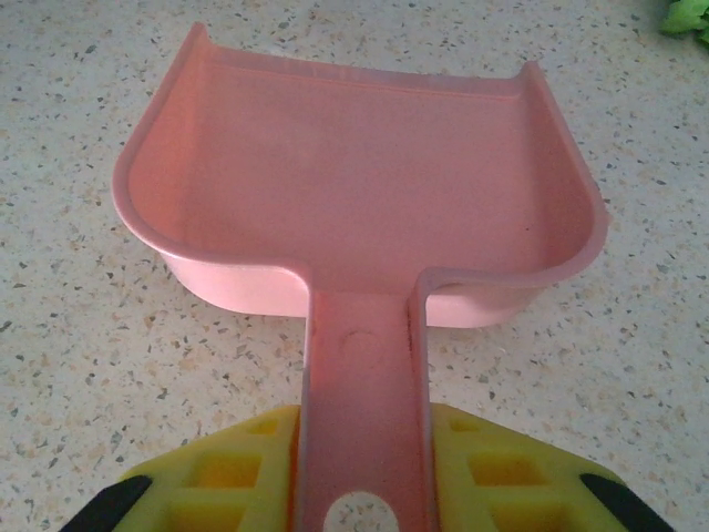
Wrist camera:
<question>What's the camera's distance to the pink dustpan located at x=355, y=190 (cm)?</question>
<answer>15.6</answer>
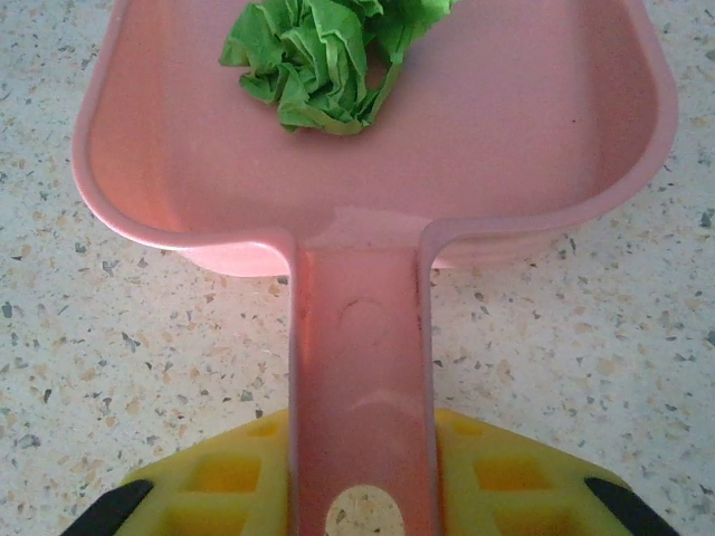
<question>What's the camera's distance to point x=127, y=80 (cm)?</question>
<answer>11.9</answer>
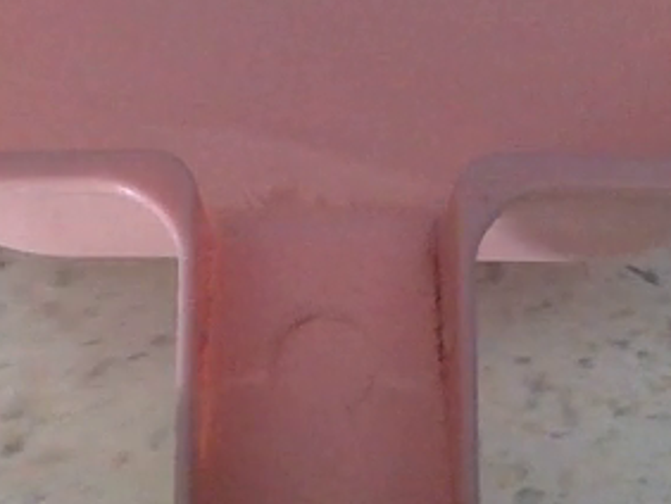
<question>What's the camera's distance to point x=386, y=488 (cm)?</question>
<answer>8.4</answer>
